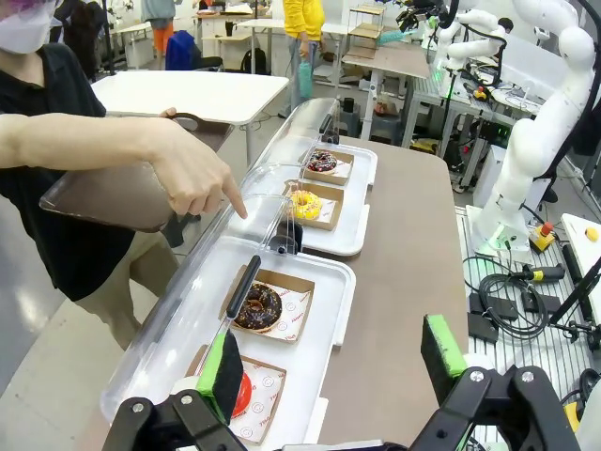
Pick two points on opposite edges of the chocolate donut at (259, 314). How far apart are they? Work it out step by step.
Physical size ≈ 8.2 cm
Edges: (251, 330), (271, 289)
Size in the image = √((271 − 251)² + (330 − 289)²) = 46 px
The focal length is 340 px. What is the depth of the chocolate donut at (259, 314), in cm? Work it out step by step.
Depth = focal length × physical size / size in the image = 340 × 8.2 / 46 = 60.6 cm
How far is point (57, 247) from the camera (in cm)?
56.8
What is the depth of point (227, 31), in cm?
336.9
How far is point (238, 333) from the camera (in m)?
0.563
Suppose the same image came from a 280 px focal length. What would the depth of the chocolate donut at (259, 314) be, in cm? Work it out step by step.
Depth = focal length × physical size / size in the image = 280 × 8.2 / 46 = 49.9 cm
